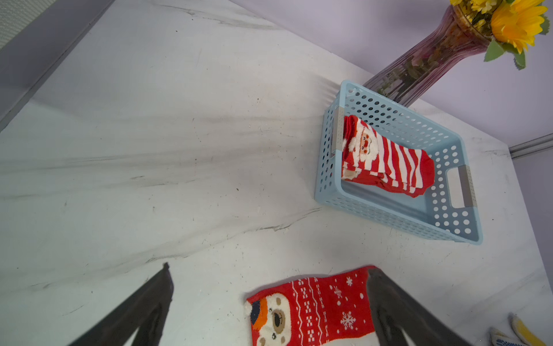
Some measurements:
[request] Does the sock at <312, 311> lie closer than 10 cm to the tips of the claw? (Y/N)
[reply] N.
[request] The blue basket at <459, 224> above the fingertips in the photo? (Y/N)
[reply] Y.
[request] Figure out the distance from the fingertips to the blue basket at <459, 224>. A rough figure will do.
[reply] 44 cm.
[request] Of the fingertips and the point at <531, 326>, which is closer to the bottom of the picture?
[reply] The point at <531, 326>.
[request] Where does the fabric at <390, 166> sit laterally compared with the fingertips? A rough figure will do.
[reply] 22 cm right.
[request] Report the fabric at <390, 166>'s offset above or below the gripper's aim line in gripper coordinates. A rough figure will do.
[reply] 7 cm down.
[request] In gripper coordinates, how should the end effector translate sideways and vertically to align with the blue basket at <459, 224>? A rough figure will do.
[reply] 35 cm right, 16 cm down.
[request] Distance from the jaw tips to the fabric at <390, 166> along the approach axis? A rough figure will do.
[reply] 26 cm.
